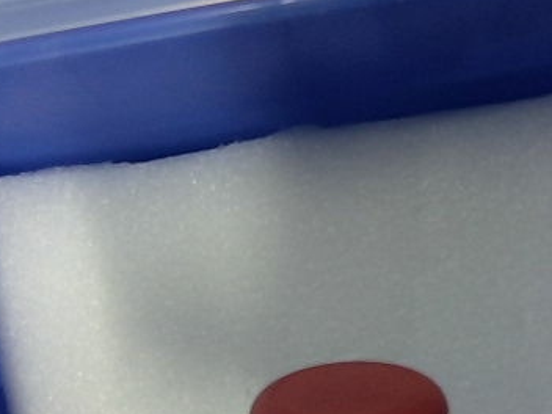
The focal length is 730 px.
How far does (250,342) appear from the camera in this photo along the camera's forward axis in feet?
0.594

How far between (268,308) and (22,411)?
0.068 metres

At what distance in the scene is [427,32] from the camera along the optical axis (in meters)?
0.148

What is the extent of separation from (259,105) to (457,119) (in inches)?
1.87

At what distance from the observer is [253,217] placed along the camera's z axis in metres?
0.178

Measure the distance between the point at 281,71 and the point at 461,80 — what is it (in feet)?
0.140

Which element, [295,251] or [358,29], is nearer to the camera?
[358,29]

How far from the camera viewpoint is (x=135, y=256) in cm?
18.1

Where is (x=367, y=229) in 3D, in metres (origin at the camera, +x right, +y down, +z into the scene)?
(0.022, 0.006, 0.177)

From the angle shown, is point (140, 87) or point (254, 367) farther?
point (254, 367)

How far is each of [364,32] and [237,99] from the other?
34 millimetres

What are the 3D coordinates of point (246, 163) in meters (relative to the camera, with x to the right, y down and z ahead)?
(-0.007, -0.010, 0.177)

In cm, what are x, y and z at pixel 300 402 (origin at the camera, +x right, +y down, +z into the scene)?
(0.5, 3.8, 14.1)

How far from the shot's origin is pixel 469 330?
17.7 centimetres

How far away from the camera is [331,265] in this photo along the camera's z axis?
7.02 inches

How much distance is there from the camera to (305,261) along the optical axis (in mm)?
179

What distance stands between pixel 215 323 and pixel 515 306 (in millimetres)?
74

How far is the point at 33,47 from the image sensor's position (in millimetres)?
143

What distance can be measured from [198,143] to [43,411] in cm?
7.8

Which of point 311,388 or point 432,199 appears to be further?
point 432,199

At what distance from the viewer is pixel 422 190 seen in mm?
175
